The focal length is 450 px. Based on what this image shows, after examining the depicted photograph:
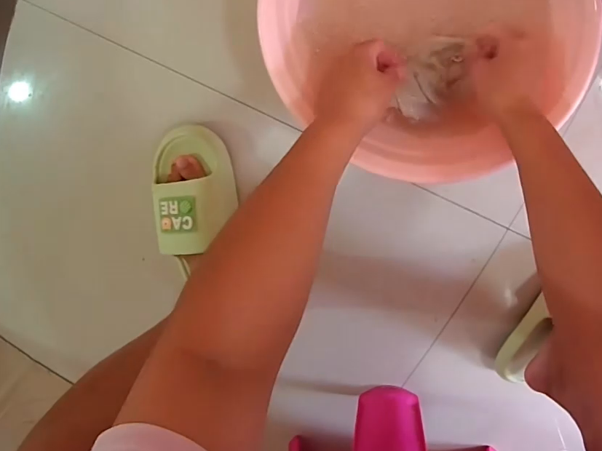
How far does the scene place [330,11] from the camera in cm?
42.5

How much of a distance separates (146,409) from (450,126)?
0.386 metres

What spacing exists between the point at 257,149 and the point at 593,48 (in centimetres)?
38.7

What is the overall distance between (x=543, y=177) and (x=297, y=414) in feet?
2.005

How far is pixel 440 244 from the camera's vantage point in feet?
1.808

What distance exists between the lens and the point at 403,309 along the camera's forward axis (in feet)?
1.974

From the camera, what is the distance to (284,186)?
1.029 feet

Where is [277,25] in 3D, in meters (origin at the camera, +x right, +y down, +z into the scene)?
(-0.028, -0.185, 0.392)

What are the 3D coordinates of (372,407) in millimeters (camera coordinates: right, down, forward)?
(98, 283, 646)

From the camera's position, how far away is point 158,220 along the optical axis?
53.6cm

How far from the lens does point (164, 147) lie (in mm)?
540

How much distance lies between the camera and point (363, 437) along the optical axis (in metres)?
0.604

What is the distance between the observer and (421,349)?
61.9 cm

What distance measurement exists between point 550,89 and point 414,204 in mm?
223

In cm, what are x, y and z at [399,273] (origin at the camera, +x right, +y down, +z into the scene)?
(13.0, 6.5, 58.6)

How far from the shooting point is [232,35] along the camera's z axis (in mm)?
501
